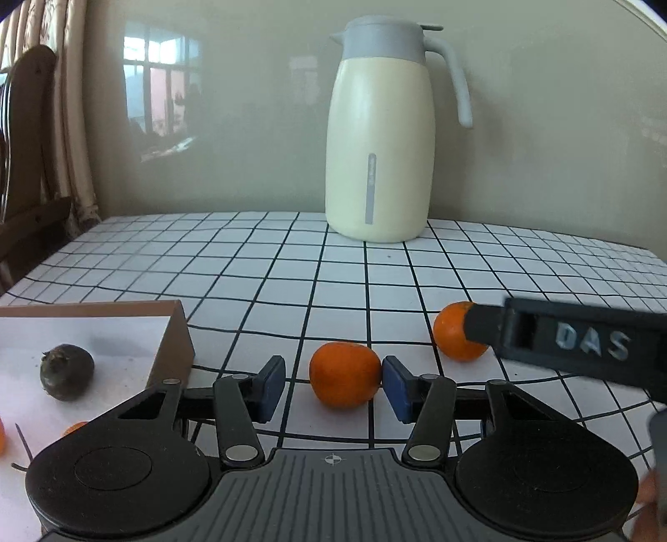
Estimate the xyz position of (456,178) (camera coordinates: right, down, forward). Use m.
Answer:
(0.193, -0.172, 0.444)

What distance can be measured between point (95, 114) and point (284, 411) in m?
0.646

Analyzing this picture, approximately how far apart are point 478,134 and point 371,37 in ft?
0.786

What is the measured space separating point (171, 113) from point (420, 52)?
0.401 meters

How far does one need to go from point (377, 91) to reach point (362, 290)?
0.211m

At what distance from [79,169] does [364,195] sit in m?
0.556

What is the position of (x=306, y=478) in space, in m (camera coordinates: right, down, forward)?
(-0.005, 0.038, 0.053)

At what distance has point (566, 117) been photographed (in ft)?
1.183

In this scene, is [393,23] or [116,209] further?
[116,209]

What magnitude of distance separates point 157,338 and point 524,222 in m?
0.552

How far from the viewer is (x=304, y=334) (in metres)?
0.224

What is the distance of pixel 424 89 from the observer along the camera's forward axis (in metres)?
0.288

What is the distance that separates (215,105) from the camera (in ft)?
1.347

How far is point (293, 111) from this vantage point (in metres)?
0.414

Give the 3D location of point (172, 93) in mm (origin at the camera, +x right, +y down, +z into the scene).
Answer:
(-271, -327, 397)

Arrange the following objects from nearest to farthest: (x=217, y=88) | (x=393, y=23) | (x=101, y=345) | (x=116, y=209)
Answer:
(x=101, y=345), (x=393, y=23), (x=217, y=88), (x=116, y=209)

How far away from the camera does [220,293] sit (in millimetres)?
267

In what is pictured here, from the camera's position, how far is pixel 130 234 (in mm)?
397

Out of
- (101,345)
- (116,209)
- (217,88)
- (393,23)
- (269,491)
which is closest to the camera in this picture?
(269,491)

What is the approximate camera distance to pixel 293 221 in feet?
1.397

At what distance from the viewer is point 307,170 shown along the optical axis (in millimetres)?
458

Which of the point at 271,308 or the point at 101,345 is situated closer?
the point at 101,345
